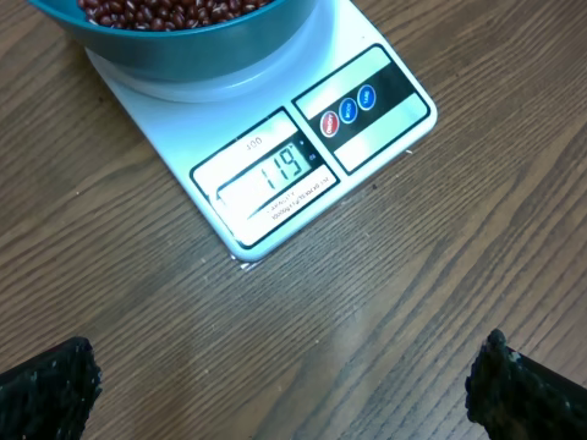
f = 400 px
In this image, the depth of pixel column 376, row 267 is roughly 23.4 cm.
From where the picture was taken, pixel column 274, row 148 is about 22.8 cm away.
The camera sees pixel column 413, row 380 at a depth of 22.1 cm.
